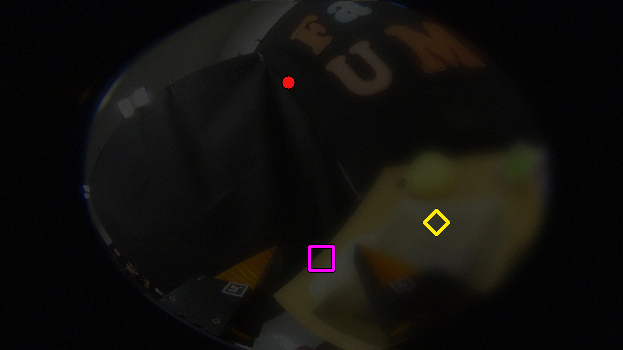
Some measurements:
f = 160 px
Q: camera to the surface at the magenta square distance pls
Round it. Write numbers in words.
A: fifty-two centimetres
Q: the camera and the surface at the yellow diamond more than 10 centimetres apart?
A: yes
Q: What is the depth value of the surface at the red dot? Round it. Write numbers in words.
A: eighty-one centimetres
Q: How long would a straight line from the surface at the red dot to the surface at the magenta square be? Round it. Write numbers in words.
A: one hundred nine centimetres
